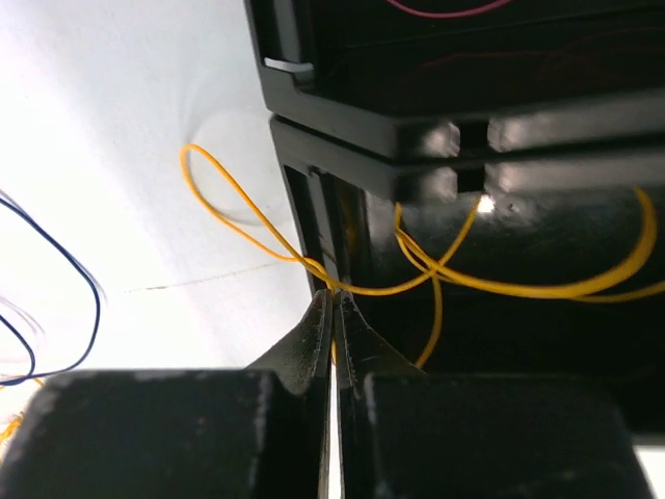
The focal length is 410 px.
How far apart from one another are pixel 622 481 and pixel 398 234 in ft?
0.53

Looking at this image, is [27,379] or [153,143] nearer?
[153,143]

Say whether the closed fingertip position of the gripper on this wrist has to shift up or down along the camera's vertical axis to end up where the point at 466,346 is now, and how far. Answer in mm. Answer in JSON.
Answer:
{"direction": "down", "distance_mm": 28}

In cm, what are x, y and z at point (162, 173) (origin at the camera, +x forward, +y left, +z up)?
(18.0, 7.8, 3.5)

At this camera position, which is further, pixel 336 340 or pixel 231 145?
pixel 231 145

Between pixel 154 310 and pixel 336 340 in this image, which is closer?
pixel 336 340

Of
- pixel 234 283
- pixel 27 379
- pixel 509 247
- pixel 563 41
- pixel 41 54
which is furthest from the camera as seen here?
pixel 27 379

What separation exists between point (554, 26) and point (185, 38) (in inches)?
5.04

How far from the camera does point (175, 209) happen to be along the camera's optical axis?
0.19 m

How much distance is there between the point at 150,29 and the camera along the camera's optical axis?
0.481 feet

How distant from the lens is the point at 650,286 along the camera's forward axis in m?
0.18

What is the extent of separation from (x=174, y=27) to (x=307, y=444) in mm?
152

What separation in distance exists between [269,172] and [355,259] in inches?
2.12

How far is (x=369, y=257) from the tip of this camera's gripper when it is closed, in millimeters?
53

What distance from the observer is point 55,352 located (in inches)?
10.08

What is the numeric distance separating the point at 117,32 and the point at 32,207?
3.91 inches

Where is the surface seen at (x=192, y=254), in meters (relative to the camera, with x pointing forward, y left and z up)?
(0.206, 0.073, -0.001)

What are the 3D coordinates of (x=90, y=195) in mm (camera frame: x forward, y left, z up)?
(188, 115, 26)

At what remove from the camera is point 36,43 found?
0.15 m

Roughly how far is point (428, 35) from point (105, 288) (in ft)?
0.67

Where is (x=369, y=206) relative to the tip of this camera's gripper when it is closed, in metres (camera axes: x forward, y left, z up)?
(0.032, -0.016, 0.037)

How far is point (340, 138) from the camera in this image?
3.97 inches

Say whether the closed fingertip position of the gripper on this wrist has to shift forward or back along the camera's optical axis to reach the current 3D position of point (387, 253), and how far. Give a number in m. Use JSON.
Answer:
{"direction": "forward", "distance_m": 0.046}

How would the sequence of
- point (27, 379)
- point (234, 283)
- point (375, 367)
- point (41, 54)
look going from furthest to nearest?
point (27, 379)
point (234, 283)
point (41, 54)
point (375, 367)

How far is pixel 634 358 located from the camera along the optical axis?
0.548 ft

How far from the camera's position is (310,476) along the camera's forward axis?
0.07m

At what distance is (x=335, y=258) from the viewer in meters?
0.15
